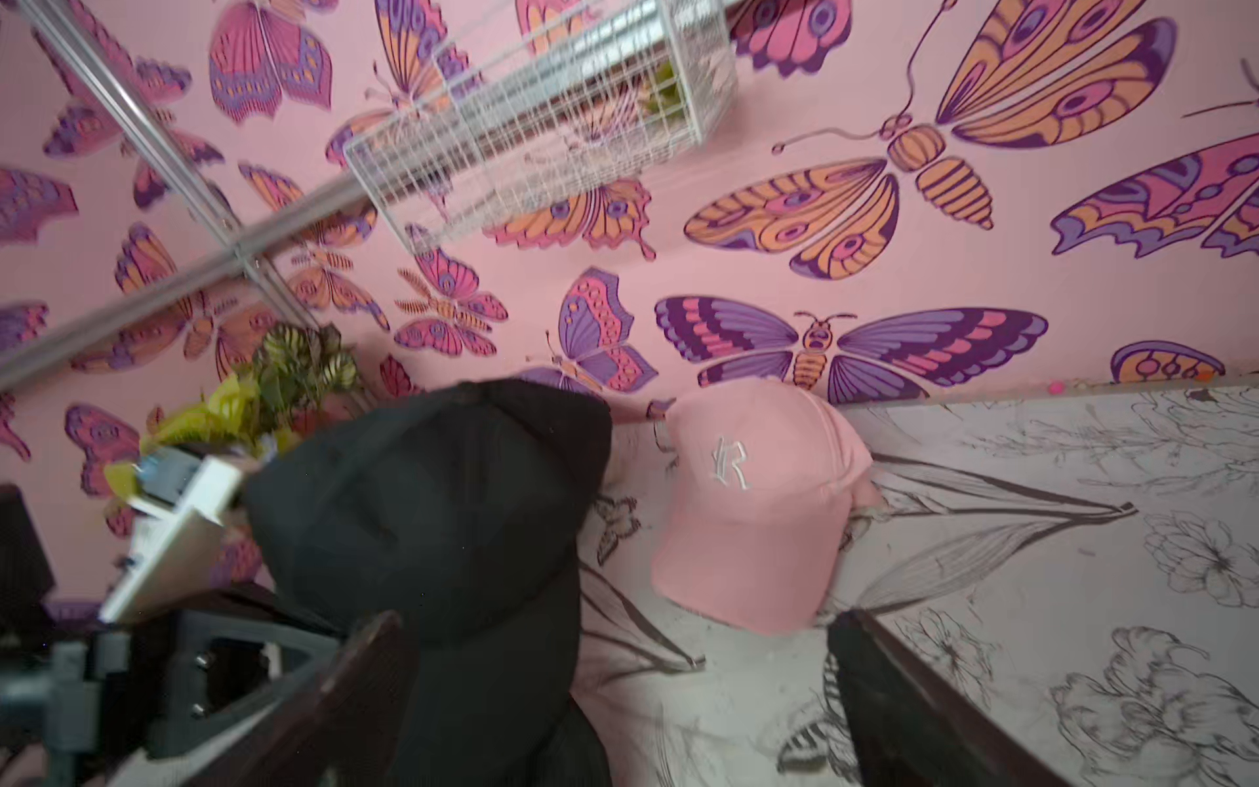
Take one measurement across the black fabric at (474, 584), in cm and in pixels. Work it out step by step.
Real size ~ 21.6 cm
Endpoints: (402, 400), (538, 747)
Apparent size = sqrt((538 - 402)**2 + (747 - 400)**2) = 373 px
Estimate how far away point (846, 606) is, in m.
0.351
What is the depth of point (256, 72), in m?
0.540
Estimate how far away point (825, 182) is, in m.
0.411
